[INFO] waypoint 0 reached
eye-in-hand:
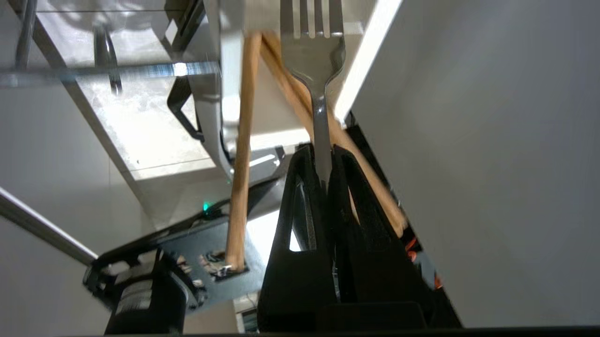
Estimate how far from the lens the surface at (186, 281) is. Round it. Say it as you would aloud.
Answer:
Forty-two centimetres.
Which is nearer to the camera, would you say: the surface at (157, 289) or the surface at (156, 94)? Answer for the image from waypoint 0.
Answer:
The surface at (157, 289).
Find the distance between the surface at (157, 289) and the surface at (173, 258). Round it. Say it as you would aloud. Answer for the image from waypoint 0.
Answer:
Four centimetres.
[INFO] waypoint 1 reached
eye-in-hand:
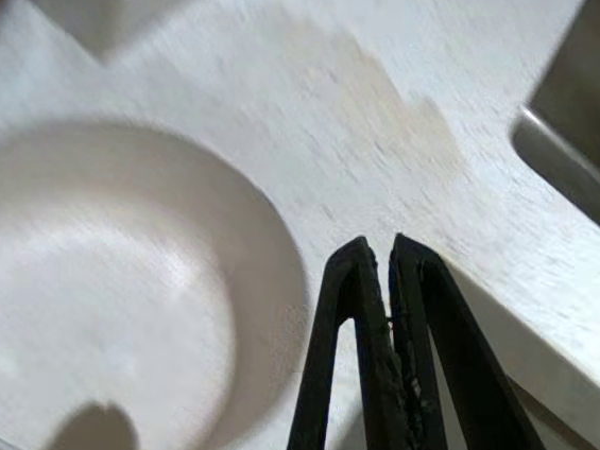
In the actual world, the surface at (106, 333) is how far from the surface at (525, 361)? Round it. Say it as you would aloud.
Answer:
Twenty-one centimetres.
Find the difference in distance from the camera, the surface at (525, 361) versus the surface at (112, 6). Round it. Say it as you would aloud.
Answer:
Five centimetres.
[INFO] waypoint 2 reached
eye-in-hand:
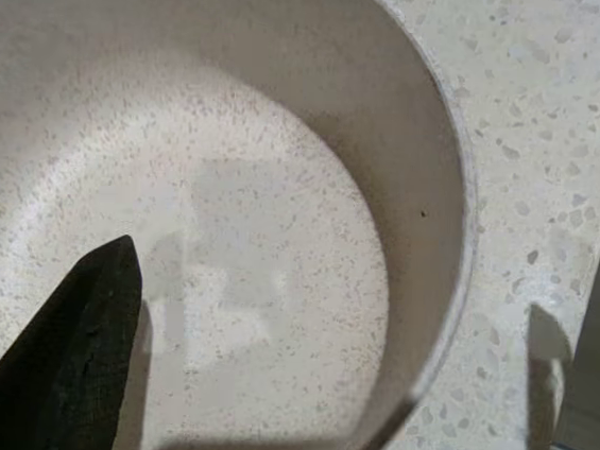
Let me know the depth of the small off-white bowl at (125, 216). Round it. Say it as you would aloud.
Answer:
Eighteen centimetres.
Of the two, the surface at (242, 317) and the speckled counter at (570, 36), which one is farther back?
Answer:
The speckled counter at (570, 36).
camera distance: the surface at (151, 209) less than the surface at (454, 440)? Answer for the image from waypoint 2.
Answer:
No.
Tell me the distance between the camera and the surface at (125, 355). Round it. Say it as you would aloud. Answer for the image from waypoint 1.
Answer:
Twenty-four centimetres.
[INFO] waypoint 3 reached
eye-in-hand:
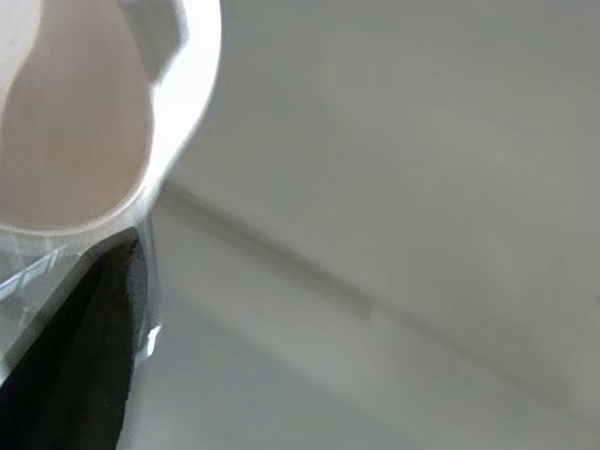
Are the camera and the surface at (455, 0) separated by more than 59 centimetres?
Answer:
No.
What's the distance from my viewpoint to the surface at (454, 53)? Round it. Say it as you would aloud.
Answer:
Twenty-seven centimetres.
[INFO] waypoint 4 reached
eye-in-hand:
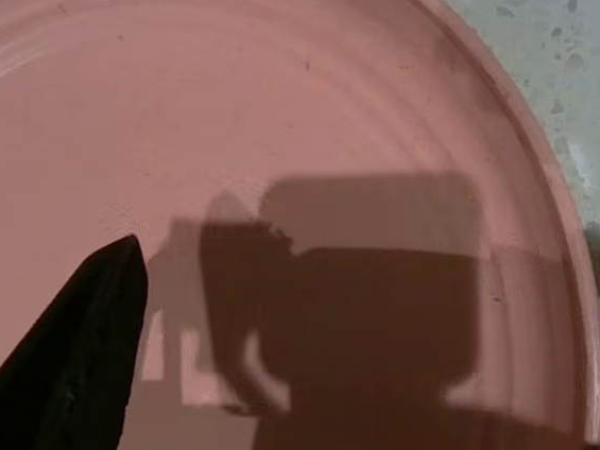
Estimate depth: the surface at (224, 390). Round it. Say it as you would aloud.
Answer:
Fifteen centimetres.
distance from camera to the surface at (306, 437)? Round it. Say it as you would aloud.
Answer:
Fourteen centimetres.
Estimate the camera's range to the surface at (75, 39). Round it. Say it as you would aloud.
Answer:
Seventeen centimetres.
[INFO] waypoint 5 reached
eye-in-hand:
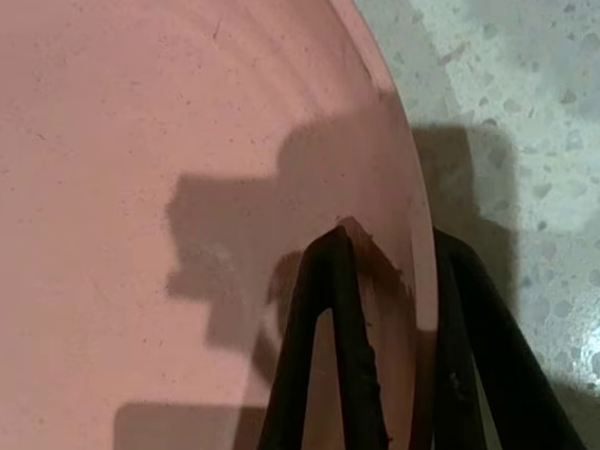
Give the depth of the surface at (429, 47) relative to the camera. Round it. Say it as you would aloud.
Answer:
Fourteen centimetres.
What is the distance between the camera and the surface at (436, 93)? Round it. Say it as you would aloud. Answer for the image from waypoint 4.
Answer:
Fourteen centimetres.
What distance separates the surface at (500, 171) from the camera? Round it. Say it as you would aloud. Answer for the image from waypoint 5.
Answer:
Thirteen centimetres.
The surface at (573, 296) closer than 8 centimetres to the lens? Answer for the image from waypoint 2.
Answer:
No.
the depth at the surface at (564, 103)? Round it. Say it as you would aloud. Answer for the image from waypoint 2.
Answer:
Nineteen centimetres.
